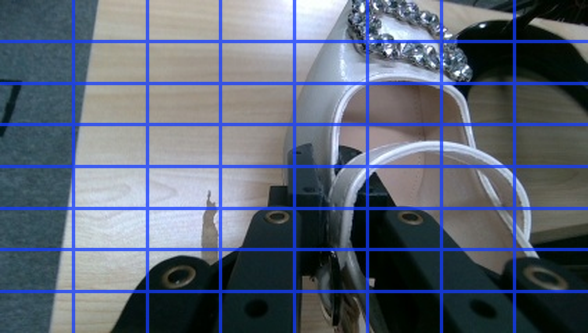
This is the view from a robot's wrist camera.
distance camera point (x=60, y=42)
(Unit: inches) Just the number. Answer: 33.1
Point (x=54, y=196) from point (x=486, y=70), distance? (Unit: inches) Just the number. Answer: 34.7
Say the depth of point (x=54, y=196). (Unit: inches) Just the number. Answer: 28.0
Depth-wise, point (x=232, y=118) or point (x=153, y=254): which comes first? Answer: point (x=153, y=254)
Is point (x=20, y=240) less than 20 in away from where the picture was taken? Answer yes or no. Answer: no
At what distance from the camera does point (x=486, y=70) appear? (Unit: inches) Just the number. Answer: 11.2
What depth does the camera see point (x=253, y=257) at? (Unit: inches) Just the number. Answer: 2.4
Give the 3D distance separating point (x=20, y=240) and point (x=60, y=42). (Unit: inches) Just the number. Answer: 21.5
